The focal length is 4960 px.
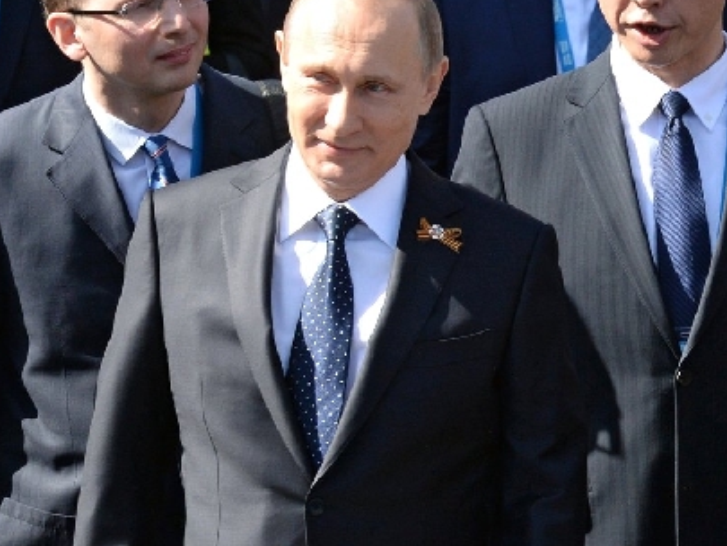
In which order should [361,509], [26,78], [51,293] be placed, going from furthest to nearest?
[26,78] > [51,293] > [361,509]

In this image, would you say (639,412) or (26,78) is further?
(26,78)

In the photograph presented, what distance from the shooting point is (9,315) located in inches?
376

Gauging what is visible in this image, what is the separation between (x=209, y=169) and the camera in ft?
32.0

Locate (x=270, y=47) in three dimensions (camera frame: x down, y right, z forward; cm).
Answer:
(-63, -26, 1391)

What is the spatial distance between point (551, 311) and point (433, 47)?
486 mm

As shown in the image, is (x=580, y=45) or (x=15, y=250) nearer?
(x=15, y=250)

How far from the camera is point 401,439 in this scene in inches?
314

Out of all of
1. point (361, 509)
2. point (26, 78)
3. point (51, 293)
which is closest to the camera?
point (361, 509)

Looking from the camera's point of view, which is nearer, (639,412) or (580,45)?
(639,412)

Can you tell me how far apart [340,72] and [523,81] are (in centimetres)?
451

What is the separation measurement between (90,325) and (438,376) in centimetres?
151

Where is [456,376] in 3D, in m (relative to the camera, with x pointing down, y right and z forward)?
(0.17, 0.15, 8.02)

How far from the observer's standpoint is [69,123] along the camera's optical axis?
962 cm

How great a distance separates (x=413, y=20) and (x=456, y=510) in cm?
81

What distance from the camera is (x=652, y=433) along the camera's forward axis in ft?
30.2

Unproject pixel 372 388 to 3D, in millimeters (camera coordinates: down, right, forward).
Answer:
(186, 14, 7945)

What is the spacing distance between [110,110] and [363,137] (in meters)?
1.70

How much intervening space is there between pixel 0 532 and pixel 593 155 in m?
1.34

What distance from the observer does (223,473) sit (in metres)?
8.16

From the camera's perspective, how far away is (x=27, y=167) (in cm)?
950

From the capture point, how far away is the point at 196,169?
9.73 m

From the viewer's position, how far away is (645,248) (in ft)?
30.4
